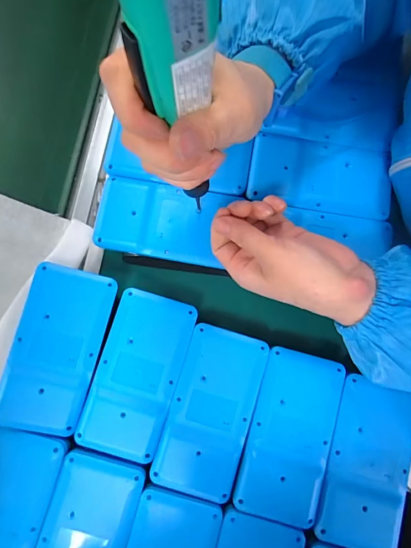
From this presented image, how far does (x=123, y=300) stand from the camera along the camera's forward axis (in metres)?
0.33

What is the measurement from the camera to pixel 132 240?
0.34 metres

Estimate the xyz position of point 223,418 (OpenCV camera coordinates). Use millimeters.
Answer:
(16, 123, 320)

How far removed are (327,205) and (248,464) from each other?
240 mm

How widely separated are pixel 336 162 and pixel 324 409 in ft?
0.75

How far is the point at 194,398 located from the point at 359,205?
0.762ft

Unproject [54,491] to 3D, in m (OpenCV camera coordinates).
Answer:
(-0.124, 0.178, 0.314)

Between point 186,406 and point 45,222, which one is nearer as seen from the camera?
point 186,406

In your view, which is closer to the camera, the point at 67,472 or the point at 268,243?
the point at 268,243

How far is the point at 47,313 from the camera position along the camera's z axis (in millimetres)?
319

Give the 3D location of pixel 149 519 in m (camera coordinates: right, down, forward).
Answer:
(-0.046, 0.201, 0.312)

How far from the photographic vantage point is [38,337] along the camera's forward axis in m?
0.32

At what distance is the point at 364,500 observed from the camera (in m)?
0.31

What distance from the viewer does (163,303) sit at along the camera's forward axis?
1.093 feet

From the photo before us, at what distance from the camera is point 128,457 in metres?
0.32

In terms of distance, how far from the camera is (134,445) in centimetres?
31.8

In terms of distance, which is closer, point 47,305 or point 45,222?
point 47,305

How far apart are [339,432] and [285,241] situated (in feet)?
0.59

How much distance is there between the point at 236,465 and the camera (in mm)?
316

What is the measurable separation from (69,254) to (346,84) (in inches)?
12.12

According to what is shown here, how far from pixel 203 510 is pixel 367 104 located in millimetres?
398
